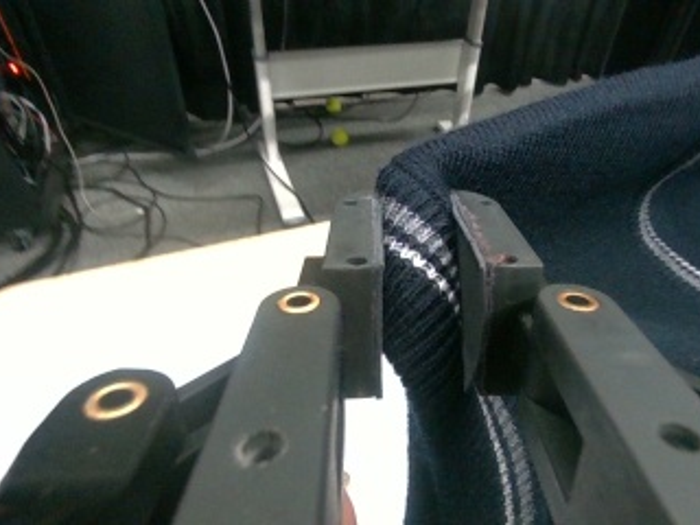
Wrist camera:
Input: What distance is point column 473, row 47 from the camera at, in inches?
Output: 63.7 in
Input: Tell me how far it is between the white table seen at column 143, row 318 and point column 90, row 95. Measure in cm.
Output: 149.8 cm
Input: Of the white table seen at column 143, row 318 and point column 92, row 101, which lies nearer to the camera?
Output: the white table seen at column 143, row 318
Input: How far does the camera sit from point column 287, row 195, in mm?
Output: 1593 mm
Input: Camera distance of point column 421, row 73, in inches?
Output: 64.9 in
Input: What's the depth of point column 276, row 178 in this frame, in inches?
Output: 64.1 in
